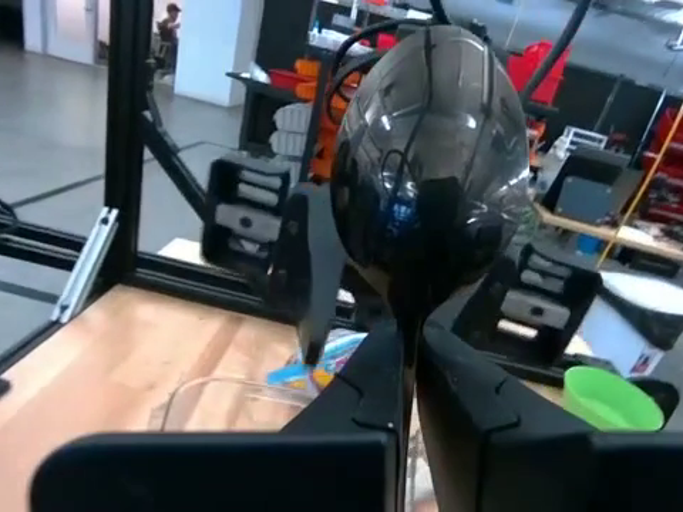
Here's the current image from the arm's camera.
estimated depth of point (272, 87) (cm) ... 357.8
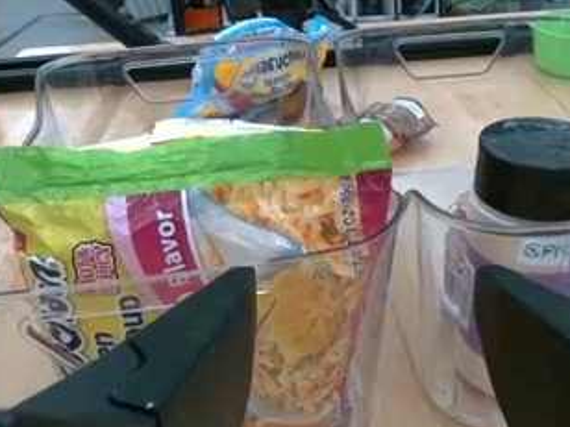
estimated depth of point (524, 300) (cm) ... 8.7
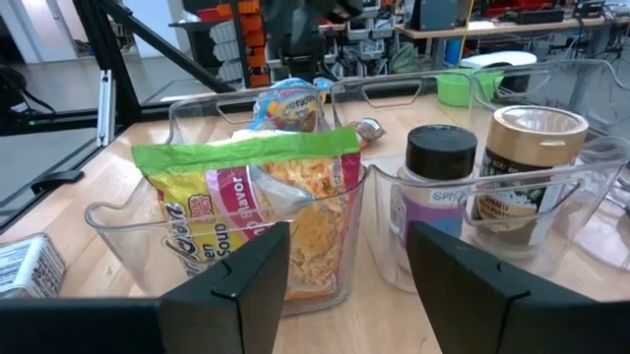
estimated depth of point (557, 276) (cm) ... 24.6
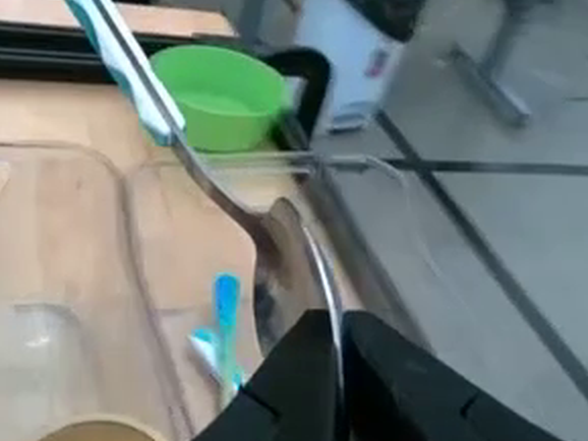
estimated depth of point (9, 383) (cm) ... 33.9
